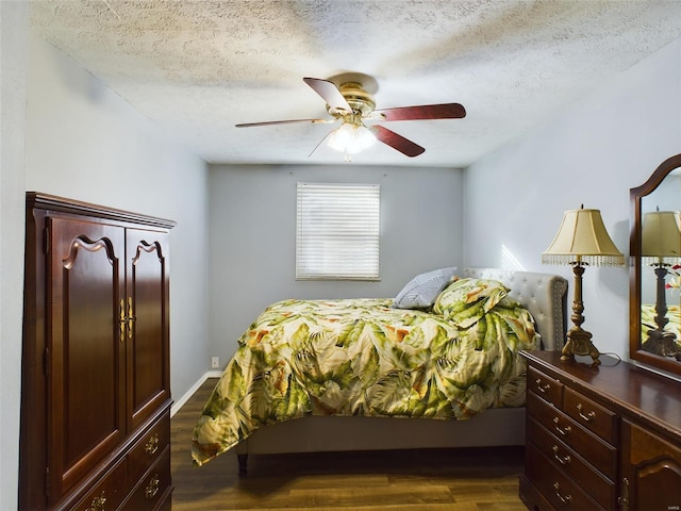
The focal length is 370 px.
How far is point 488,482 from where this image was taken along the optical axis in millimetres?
2234

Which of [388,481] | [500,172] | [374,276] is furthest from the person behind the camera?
[374,276]

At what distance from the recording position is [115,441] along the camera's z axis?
1379 millimetres

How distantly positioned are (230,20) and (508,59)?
4.48ft

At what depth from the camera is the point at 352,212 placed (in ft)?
14.0

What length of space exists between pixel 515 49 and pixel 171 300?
2.97m

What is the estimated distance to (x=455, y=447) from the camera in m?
2.46

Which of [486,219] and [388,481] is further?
[486,219]

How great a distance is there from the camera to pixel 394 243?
4.34 meters

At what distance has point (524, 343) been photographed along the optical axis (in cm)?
236

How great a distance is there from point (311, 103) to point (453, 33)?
107cm

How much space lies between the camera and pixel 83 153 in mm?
2018

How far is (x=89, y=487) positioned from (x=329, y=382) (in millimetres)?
1275

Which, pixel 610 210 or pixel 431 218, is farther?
pixel 431 218

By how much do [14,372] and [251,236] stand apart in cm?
341

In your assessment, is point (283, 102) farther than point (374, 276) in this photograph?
No

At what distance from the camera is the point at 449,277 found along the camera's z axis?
10.8 ft

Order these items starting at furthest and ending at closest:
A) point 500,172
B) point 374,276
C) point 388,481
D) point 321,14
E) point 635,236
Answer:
point 374,276 → point 500,172 → point 388,481 → point 635,236 → point 321,14

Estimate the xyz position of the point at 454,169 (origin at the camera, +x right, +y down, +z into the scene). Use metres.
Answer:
(1.36, -1.02, 4.39)

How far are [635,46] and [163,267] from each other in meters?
2.50

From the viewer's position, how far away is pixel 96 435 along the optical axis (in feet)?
4.18

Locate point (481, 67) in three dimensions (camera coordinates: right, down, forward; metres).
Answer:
(0.76, -1.01, 1.99)

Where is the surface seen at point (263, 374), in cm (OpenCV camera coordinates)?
(-46, 71, 222)
